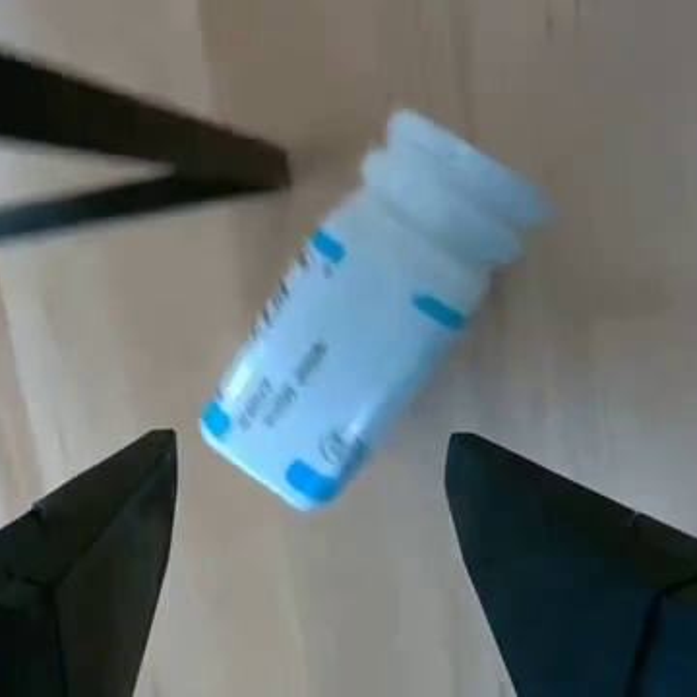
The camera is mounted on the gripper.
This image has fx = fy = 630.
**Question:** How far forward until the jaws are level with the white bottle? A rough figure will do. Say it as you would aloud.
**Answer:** one inch

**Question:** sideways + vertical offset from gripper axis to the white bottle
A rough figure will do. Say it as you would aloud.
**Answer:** right by zero inches; up by one inch

